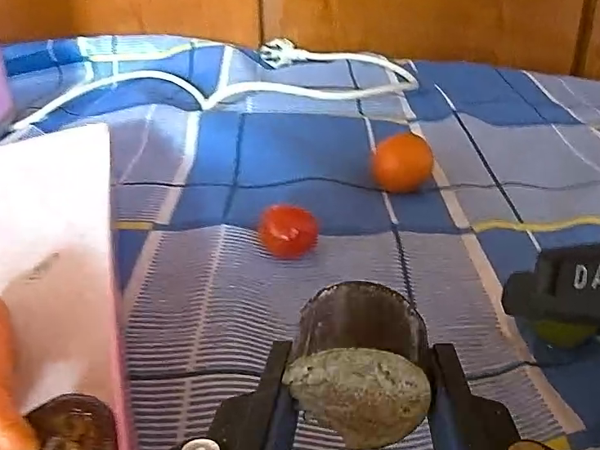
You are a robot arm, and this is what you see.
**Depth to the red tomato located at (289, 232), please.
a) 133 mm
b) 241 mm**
b)

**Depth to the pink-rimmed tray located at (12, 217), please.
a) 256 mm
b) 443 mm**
a)

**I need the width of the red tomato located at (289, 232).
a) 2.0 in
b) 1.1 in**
b)

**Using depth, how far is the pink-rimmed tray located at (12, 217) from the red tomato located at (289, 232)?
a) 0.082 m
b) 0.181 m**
b)

